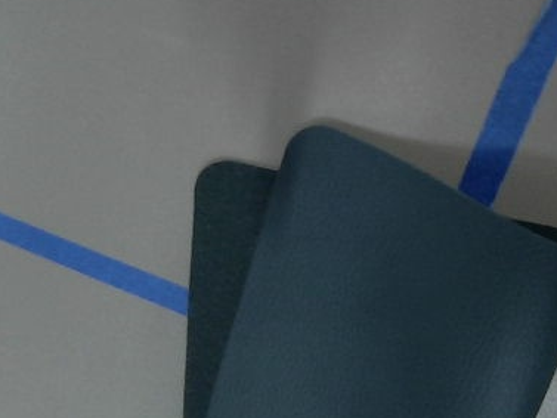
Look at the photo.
Is distance camera to the point at x=213, y=272 smaller than 40 cm?
[A] Yes
[B] No
Answer: [A] Yes
How far does the camera sit from the point at x=185, y=206?
[A] 20.9 cm
[B] 70.3 cm
[C] 128.8 cm
[D] 38.4 cm
Answer: [A] 20.9 cm
Range to the point at x=466, y=364?
[A] 17.8 cm
[B] 12.4 cm
[C] 8.6 cm
Answer: [A] 17.8 cm
Determine whether the point at x=529, y=127 is located at a distance greater than 40 cm from the camera.
[A] No
[B] Yes
Answer: [A] No
